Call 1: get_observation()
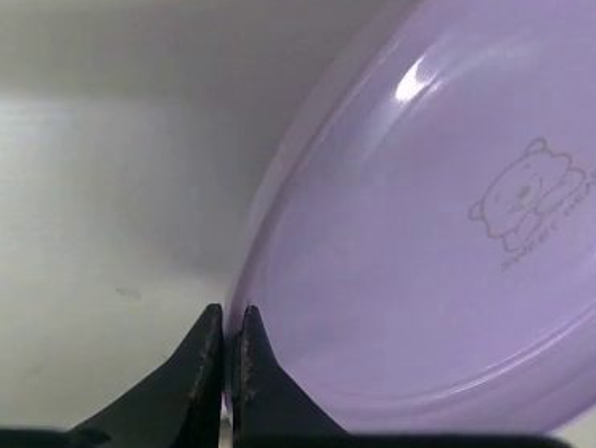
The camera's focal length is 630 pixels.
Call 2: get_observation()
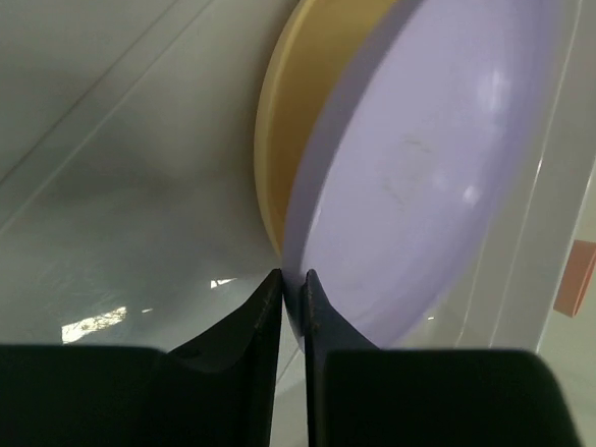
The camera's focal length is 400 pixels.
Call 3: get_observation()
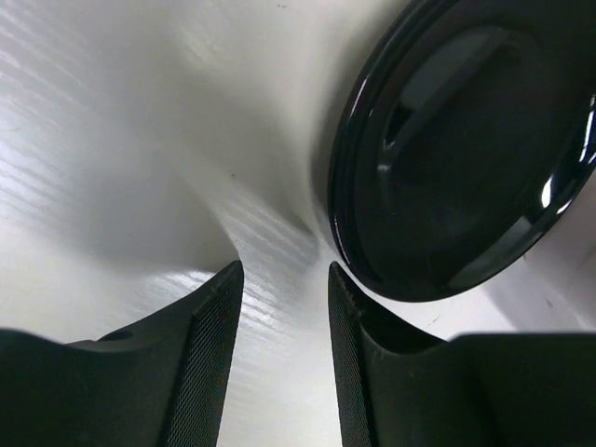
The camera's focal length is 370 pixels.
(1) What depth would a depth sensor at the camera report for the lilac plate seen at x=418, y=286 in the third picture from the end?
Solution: 18.1 cm
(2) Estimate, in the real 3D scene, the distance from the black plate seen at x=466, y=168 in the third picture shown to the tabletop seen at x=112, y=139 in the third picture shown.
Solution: 13.3 cm
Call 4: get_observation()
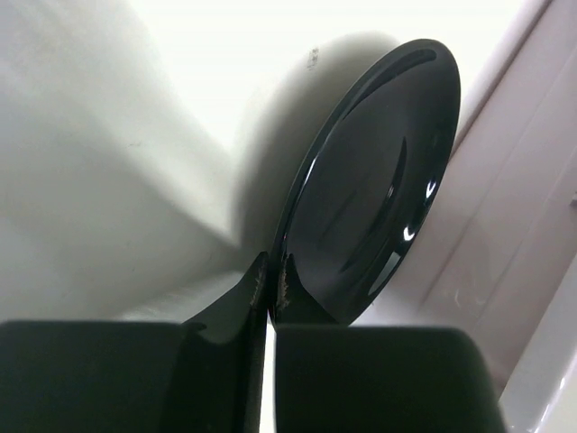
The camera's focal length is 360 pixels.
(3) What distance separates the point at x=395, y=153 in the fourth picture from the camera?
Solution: 18.3 cm
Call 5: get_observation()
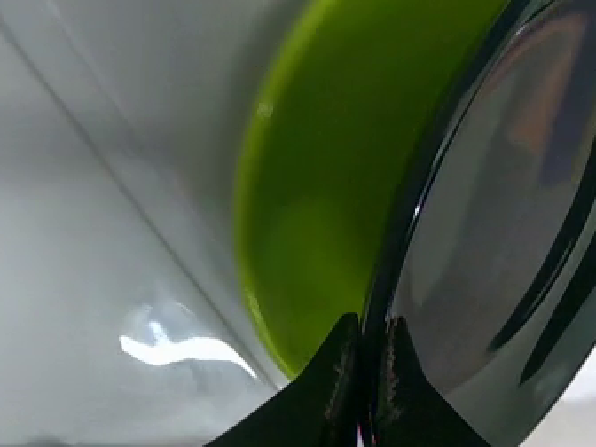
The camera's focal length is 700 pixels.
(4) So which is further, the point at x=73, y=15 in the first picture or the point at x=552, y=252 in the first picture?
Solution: the point at x=552, y=252 in the first picture
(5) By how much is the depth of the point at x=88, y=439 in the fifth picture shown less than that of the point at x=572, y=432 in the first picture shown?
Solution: 25.6 cm
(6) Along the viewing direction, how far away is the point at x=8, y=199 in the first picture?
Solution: 17.6 cm
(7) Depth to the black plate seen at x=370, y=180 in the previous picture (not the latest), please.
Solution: 17.7 cm
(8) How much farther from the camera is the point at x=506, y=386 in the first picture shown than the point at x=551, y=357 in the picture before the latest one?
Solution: 6.9 cm
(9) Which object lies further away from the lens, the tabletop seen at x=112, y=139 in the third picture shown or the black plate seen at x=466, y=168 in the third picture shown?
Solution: the black plate
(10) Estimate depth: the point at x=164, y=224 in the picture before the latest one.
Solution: 10.6 cm
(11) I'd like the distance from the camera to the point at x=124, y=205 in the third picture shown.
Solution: 11.7 cm
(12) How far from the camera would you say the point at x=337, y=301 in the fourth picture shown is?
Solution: 19.6 cm
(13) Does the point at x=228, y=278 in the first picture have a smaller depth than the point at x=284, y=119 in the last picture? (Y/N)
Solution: N
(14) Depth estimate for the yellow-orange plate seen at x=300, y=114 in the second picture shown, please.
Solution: 18.1 cm
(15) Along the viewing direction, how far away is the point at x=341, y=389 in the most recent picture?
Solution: 10.0 cm
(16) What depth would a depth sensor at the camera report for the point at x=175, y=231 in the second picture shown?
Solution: 17.4 cm
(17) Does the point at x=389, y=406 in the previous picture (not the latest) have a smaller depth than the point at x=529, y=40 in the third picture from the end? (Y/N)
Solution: Y
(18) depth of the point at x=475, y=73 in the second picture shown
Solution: 18.9 cm
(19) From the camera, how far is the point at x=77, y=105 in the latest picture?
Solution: 14.8 cm
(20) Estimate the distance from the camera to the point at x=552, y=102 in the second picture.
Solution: 34.0 cm
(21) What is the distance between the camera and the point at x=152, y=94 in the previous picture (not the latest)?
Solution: 8.9 cm
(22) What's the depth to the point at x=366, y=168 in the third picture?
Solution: 13.3 cm
